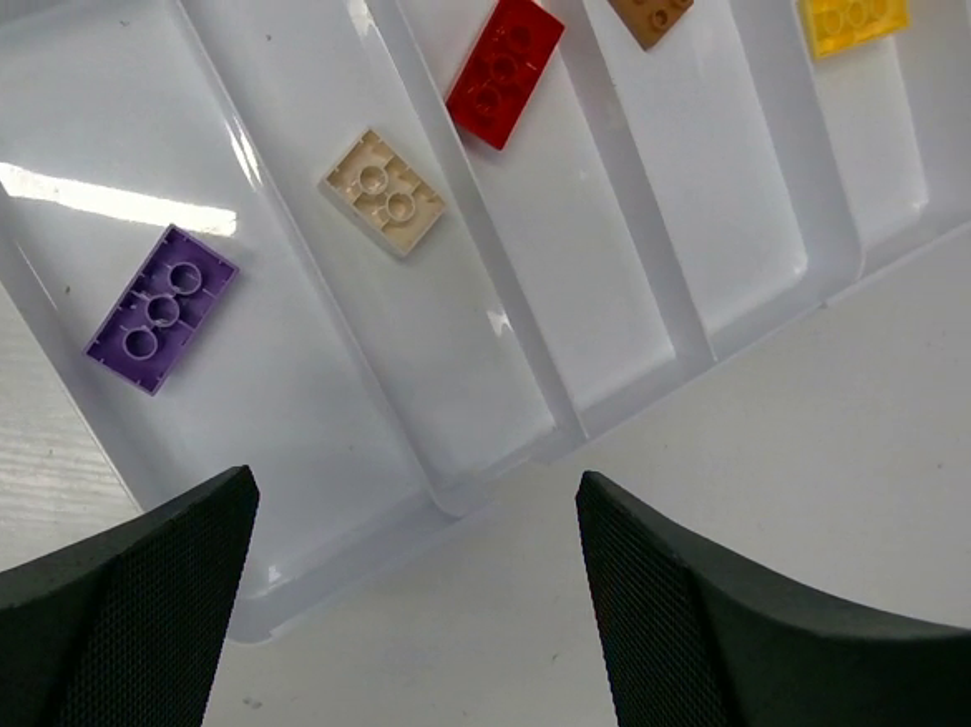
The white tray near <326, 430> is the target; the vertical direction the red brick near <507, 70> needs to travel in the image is down.
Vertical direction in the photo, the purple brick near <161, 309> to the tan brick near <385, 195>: up.
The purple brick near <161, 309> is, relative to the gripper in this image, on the left.
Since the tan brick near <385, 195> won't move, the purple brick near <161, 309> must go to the right in the image to meet it.
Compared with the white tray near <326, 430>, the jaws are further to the right in the image.
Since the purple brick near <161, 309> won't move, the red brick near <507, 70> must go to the left in the image to meet it.
